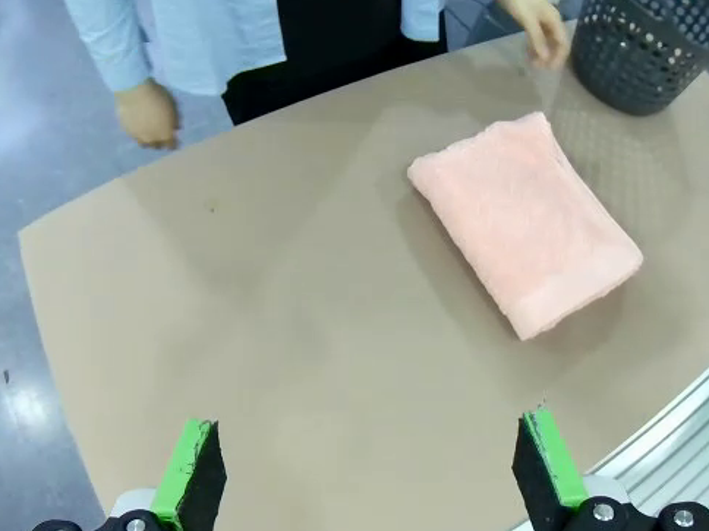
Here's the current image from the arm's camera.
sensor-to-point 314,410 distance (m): 0.54
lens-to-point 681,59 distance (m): 0.61
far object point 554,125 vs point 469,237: point 554,125
